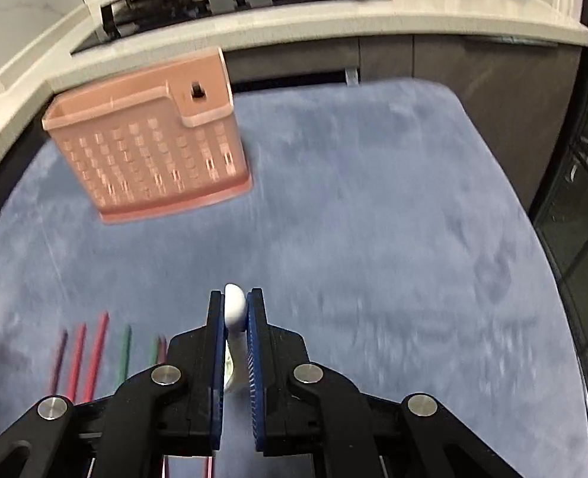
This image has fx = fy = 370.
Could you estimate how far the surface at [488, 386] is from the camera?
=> That's 24.9 cm.
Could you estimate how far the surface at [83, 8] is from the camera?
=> That's 92.5 cm.
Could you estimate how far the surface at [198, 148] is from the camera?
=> That's 34.5 cm.
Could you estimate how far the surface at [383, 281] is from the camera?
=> That's 32.0 cm.
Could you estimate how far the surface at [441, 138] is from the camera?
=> That's 43.2 cm.
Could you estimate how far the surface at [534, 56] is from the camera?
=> That's 66.2 cm.
